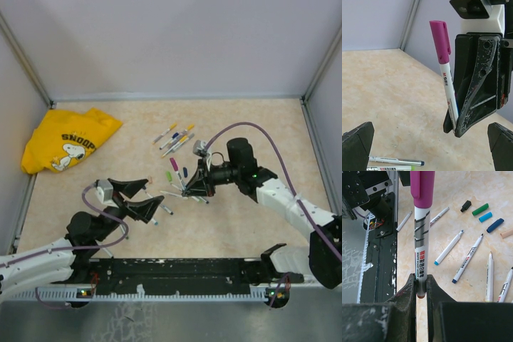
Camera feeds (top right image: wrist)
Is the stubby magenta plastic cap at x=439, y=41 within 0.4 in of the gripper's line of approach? No
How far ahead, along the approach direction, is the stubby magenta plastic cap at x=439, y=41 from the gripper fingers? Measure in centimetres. Looks like 7.9 cm.
